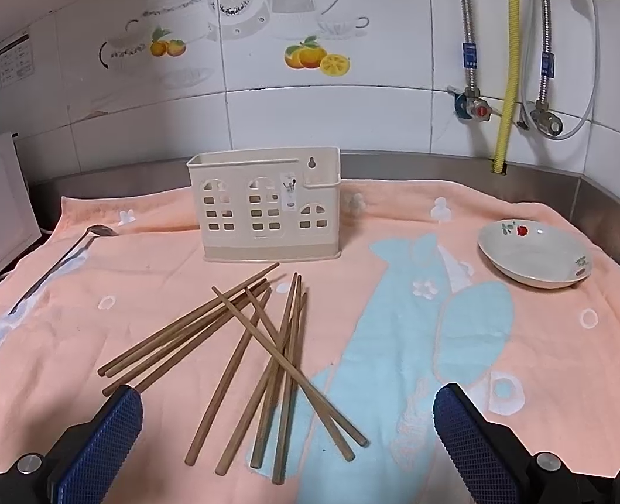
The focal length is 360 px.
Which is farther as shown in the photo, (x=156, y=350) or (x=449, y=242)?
(x=449, y=242)

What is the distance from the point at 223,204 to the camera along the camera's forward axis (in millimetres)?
454

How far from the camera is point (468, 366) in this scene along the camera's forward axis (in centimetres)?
31.1

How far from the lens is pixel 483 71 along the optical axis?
0.480 m

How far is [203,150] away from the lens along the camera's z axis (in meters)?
0.587

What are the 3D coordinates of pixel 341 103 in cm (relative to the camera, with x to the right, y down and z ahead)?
(5.2, -23.6, 53.6)

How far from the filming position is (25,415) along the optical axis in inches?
9.65

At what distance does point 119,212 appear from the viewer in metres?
0.612

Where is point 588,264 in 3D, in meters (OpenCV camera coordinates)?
(0.393, 0.006, 0.397)

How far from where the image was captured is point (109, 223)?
0.619 metres

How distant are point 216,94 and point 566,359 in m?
0.608

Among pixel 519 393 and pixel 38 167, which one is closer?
pixel 519 393

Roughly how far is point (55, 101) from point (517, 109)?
842 mm

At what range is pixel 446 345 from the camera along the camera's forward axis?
0.339 meters

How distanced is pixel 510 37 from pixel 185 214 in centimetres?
60.3

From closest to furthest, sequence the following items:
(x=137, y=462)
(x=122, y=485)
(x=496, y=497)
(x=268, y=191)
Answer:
(x=496, y=497) < (x=122, y=485) < (x=137, y=462) < (x=268, y=191)

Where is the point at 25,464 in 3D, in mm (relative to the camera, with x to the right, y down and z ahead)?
(-65, 47, 52)

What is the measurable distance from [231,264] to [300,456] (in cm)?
30.2

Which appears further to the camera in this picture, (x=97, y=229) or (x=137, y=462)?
(x=97, y=229)

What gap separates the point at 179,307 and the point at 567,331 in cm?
46.1

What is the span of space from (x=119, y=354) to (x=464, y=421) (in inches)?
13.90

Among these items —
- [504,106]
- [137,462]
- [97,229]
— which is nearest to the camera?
[137,462]

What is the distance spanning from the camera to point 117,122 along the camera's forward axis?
1.847 ft
